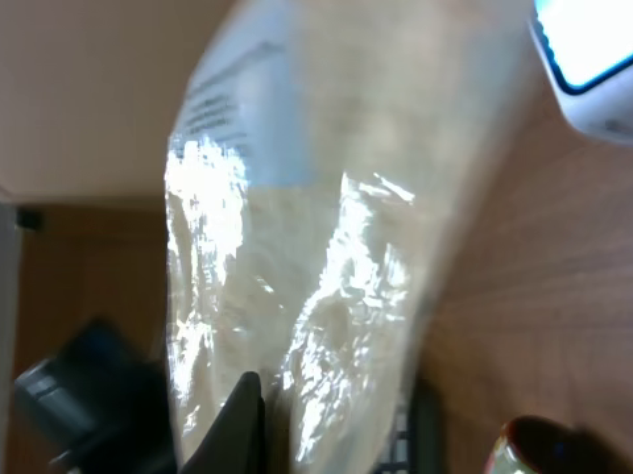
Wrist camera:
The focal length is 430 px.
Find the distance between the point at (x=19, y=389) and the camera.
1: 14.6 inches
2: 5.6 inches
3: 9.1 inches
3
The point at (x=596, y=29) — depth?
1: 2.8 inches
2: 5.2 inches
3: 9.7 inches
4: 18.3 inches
3
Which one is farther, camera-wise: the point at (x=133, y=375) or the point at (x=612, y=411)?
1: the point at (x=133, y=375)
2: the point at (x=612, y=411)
2
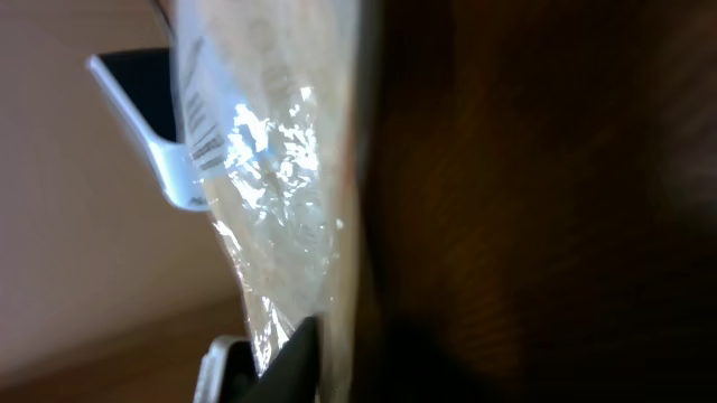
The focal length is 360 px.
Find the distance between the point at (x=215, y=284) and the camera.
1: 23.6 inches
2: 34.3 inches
2
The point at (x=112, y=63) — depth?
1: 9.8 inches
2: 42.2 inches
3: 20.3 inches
1
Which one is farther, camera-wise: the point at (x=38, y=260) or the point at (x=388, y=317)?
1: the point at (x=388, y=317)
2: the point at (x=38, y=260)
2
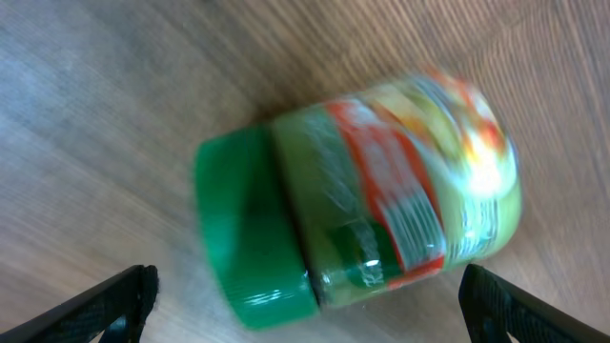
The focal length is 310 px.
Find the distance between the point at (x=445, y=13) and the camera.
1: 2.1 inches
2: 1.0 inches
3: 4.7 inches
3
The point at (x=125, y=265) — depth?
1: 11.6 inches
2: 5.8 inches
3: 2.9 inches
2
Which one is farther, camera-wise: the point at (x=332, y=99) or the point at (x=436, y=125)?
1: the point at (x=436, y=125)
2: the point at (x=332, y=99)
2
